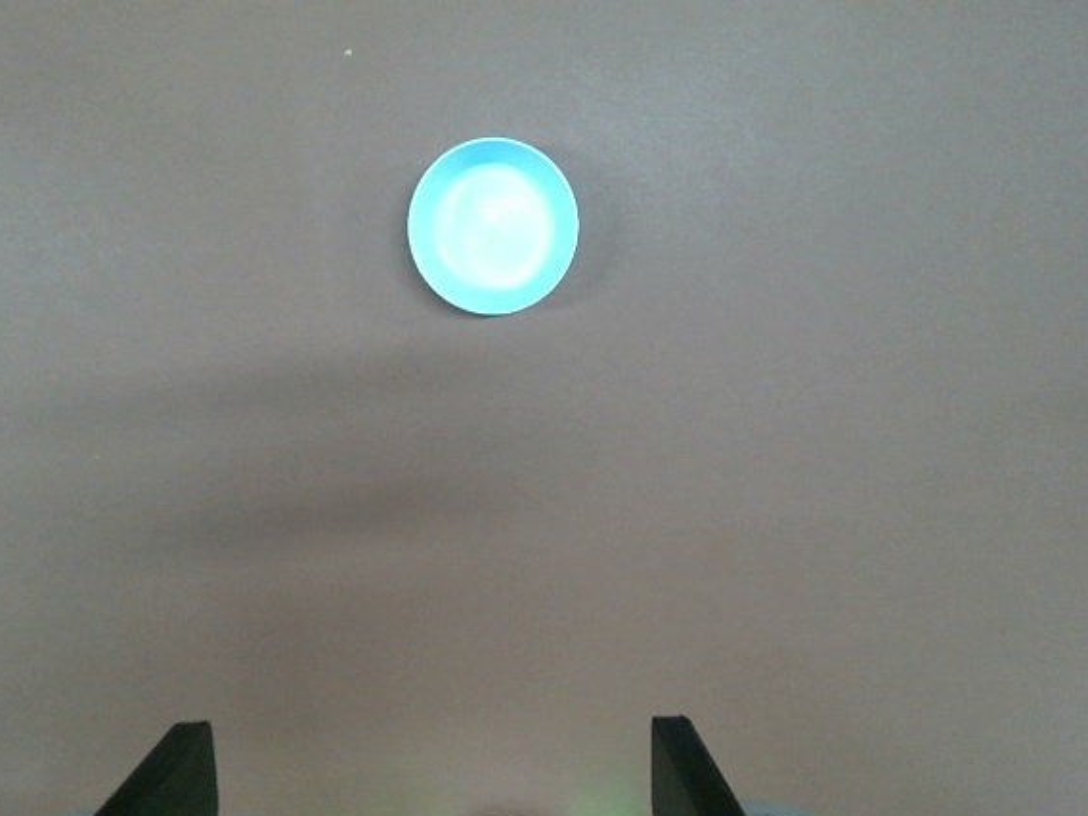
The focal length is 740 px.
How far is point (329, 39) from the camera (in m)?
0.524
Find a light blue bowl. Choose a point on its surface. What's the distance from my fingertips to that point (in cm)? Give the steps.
Where the fingertips would meet: pixel (434, 730), depth ≈ 16.4 cm
Light blue bowl: pixel (492, 228), depth ≈ 55.2 cm
Forward = object depth − fingertip depth = 55.2 − 16.4 = 38.8 cm
Right of the fingertips ≈ 1.8 cm
Down from the fingertips ≈ -23.4 cm
Total distance = √(forward² + right² + down²) = √(38.8² + 1.8² + (-23.4)²) = 45.3 cm
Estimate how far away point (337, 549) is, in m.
0.633
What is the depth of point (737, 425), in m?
0.595
